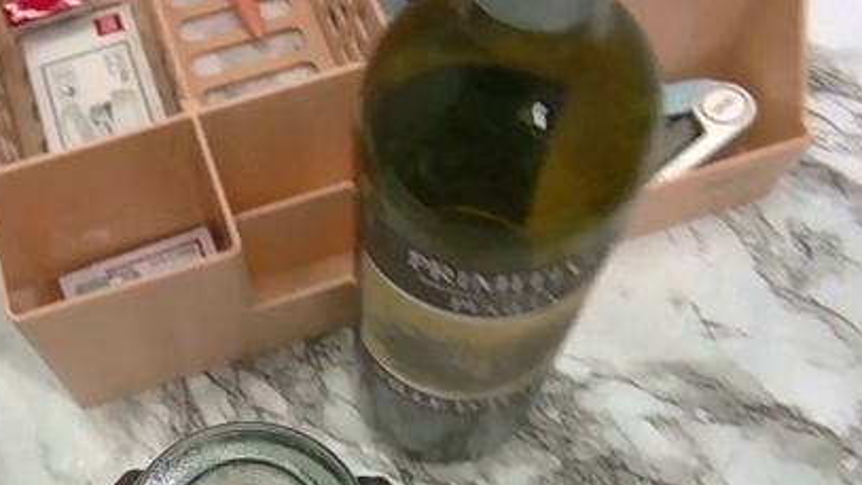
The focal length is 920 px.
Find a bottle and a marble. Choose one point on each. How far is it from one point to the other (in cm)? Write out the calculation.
Bottle: pixel (507, 130), depth ~ 19.2 cm
Marble: pixel (805, 466), depth ~ 36.6 cm
Offset across the image ~ 18.2 cm
Depth offset = 36.6 - 19.2 = 17.4 cm
Total distance = sqrt(offset across the image**2 + depth offset**2) = sqrt(18.2**2 + 17.4**2) = 25.2 cm
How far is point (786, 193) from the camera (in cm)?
41.4
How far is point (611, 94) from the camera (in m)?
0.191
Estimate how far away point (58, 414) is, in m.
0.394
